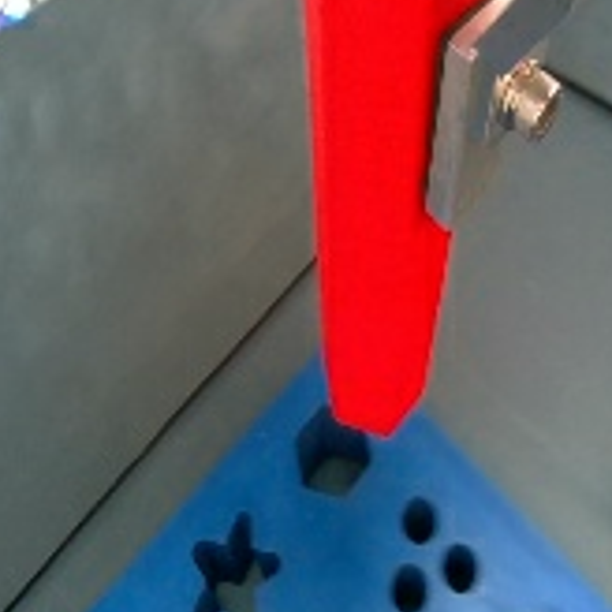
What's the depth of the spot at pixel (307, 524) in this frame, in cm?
31 centimetres
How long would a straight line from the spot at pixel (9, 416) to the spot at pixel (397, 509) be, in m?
0.22 metres
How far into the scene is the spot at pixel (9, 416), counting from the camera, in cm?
35 centimetres
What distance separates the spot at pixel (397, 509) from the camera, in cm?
31 centimetres
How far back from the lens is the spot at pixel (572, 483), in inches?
14 inches
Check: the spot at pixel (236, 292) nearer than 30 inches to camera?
yep
